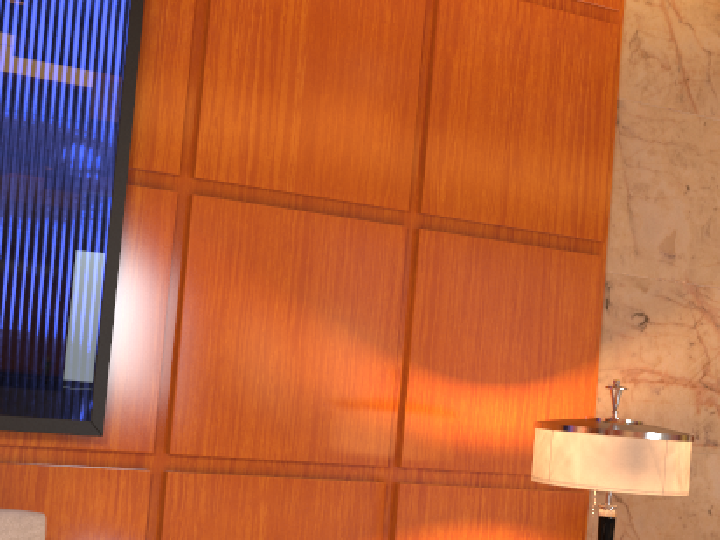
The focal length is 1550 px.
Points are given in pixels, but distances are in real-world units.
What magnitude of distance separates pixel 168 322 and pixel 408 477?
37.9 inches

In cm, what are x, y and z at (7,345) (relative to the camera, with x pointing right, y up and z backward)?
(-94, -20, -411)

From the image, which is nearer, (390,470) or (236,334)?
(236,334)

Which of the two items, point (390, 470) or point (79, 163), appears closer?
point (79, 163)

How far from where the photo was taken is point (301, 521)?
4.64 metres

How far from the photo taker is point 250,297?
457 cm

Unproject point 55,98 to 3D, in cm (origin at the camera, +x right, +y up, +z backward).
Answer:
(-83, 47, -420)

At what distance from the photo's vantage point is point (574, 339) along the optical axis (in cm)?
522

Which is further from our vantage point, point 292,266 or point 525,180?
point 525,180

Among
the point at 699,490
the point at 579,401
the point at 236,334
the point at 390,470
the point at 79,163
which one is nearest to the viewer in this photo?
the point at 79,163

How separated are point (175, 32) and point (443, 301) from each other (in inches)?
48.0

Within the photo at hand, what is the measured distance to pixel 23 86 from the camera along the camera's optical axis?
4150mm

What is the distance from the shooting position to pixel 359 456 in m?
4.75

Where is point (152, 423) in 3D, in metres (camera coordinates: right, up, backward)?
(-0.59, -0.44, -4.39)

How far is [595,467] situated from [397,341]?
814 millimetres

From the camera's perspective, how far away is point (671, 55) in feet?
18.2

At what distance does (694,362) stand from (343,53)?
1.79 metres

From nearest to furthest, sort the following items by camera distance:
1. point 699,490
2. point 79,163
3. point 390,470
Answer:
point 79,163, point 390,470, point 699,490

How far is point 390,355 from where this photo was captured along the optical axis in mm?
4824

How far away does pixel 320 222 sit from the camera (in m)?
4.70

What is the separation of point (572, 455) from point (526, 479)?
0.79 meters

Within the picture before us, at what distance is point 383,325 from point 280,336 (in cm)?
37

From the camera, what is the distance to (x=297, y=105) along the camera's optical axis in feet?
15.3
